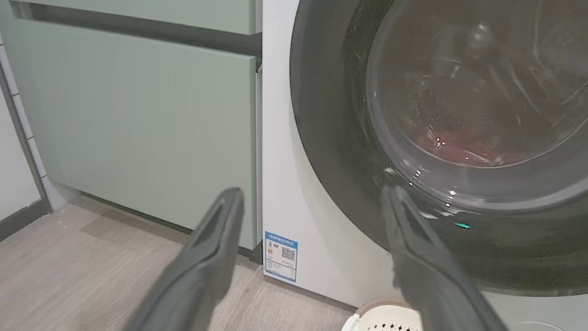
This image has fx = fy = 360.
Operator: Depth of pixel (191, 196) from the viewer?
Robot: 72.7 cm
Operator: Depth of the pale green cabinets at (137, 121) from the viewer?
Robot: 68.3 cm
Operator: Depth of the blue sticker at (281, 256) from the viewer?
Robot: 69.5 cm
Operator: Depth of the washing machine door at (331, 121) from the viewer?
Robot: 47.4 cm
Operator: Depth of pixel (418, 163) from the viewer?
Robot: 50.0 cm
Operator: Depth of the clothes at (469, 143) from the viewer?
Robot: 45.7 cm
